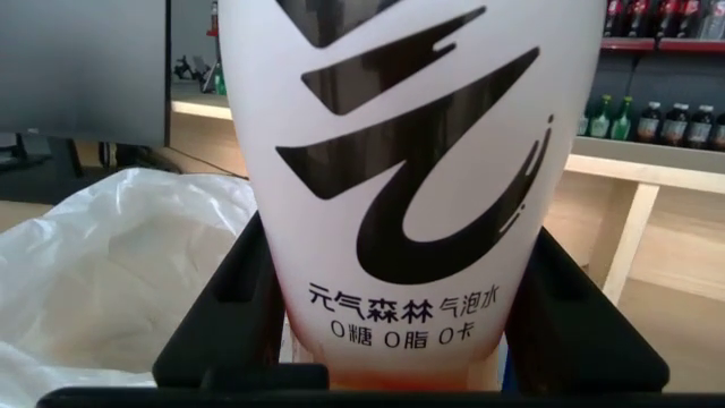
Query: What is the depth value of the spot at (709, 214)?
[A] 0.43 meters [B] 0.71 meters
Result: [A] 0.43 meters
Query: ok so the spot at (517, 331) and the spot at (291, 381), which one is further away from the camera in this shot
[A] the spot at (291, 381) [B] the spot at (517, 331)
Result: [B] the spot at (517, 331)
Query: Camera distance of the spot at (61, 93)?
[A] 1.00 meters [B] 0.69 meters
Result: [B] 0.69 meters
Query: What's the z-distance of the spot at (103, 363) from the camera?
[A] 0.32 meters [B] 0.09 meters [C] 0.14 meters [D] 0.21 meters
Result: [A] 0.32 meters
